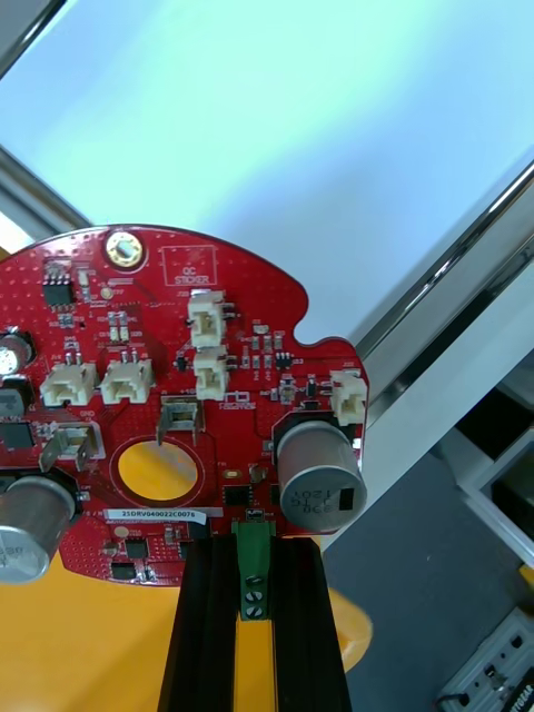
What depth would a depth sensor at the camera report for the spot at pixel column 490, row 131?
Roughly 23.3cm.
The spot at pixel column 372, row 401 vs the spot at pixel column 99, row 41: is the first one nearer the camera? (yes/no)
No.
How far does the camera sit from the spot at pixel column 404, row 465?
Roughly 29.4cm.
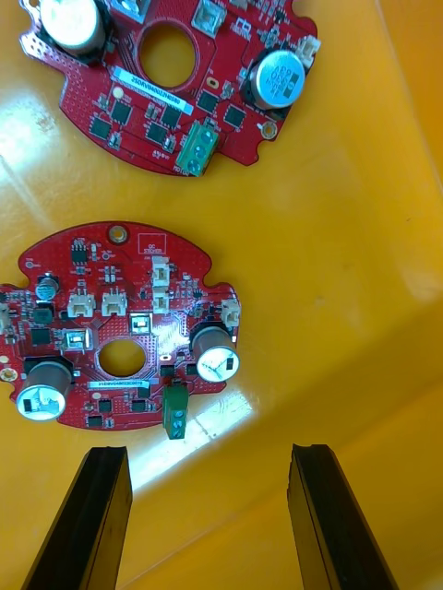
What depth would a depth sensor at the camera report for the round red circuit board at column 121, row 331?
Roughly 13.7cm.
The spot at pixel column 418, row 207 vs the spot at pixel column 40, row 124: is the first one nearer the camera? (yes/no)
No.
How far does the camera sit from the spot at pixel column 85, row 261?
Roughly 12.3cm.
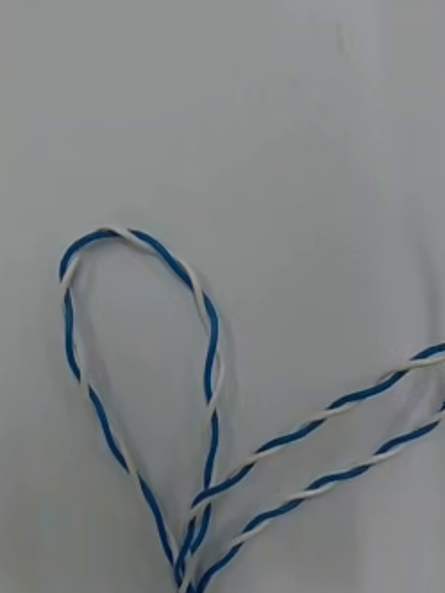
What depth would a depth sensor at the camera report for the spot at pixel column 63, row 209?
Roughly 11.7cm.
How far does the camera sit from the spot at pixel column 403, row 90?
Roughly 11.4cm.
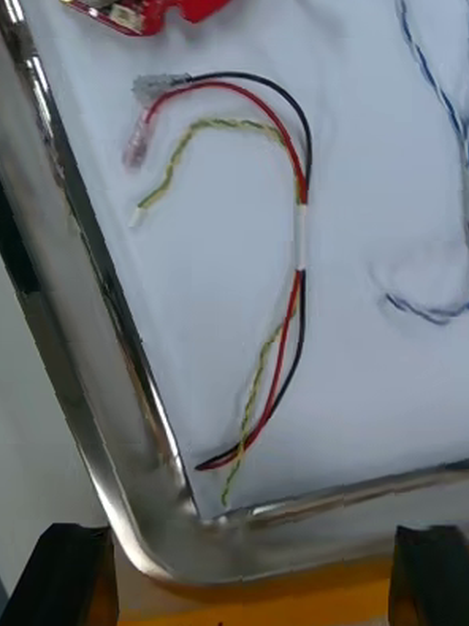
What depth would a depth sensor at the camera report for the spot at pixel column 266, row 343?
Roughly 24.5cm.
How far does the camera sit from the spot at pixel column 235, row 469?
Roughly 26.6cm.
